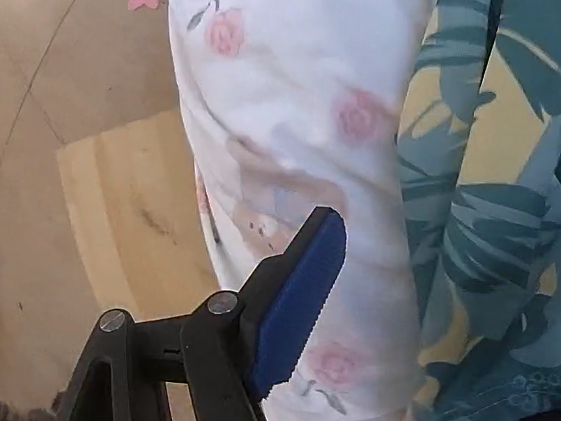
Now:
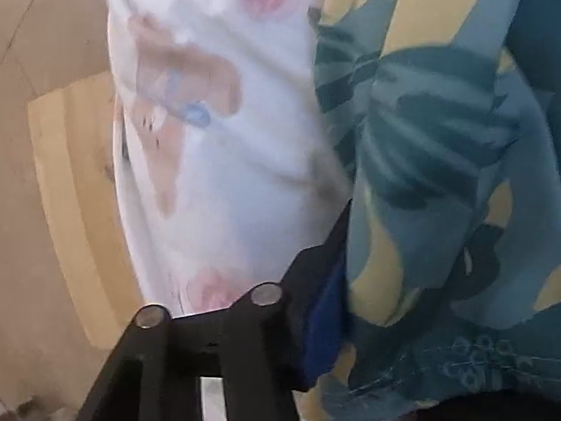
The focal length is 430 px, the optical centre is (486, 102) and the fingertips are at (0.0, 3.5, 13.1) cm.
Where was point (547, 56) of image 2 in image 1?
out of view
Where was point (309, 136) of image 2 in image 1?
[402, 235]
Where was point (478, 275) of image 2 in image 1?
[531, 330]
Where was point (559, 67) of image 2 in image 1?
out of view
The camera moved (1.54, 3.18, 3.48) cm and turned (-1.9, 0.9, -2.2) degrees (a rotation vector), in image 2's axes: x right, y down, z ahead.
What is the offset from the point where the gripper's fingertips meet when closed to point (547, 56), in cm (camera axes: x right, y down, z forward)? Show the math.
Match in image 1: out of view, so can't triangulate
Estimated depth ≈ 11.3 cm
Right of the camera = (x − centre x) × depth ÷ focal length = (547 − 486) × 11.3 ÷ 430 = 1.6 cm
Down from the camera = (y − centre y) × depth ÷ focal length = (56 − 102) × 11.3 ÷ 430 = -1.2 cm
Offset = (right, down, depth) − fingertips = (1.6, -1.2, 11.3) − (0.0, 3.5, 13.1) = (1.6, -4.7, -1.8) cm
Is that point where the fingertips would close? no
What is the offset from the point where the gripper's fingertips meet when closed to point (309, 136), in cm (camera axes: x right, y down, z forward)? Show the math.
Match in image 1: (402, 235)
Lens distortion: large, but it has little effect on this depth
Without the rotation = (402, 235) rotated by (1.9, -0.9, 2.2) degrees = (391, 217)
Parallax in x = 391 − 309 = 82 px
Pixels from centre = 391 − 486 = -95 px
Depth = (focal length × move right − pixels from centre × move ahead) ÷ parallax = (430 × 1.54 − (-95) × 3.48) ÷ 82 = (662.2 − (-330.6)) ÷ 82 = 992.8 ÷ 82 = 12.1 cm
Right of the camera ≈ -5.3 cm
Down from the camera ≈ 1.0 cm
Offset = (right, down, depth) − fingertips = (-5.3, 1.0, 12.1) − (0.0, 3.5, 13.1) = (-5.3, -2.5, -1.0) cm
Is that point where the fingertips would close? no
